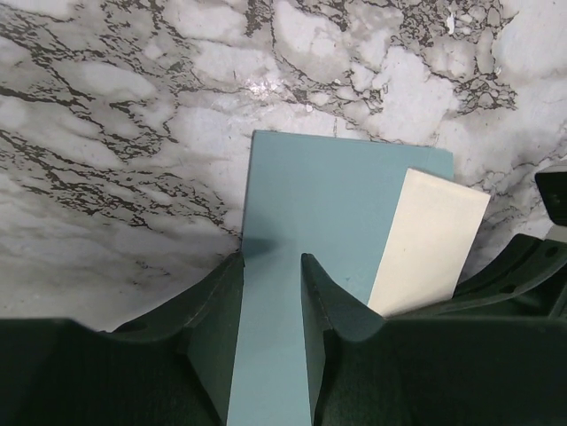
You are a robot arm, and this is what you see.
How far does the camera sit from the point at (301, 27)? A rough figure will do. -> Its depth is about 13 cm.
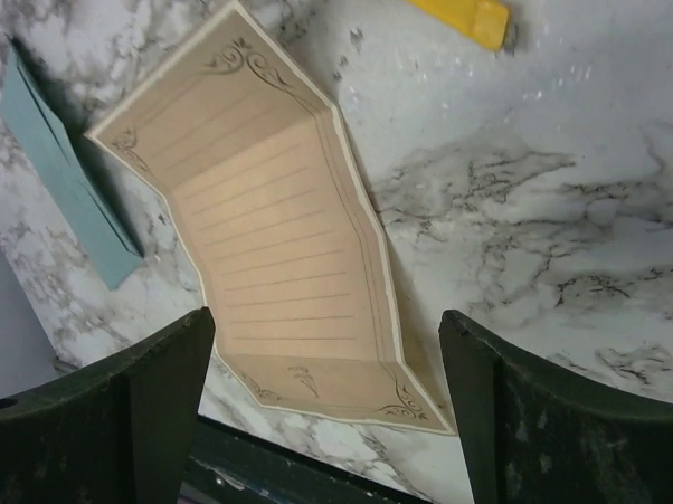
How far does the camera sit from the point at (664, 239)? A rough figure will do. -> Its depth is about 15 cm.
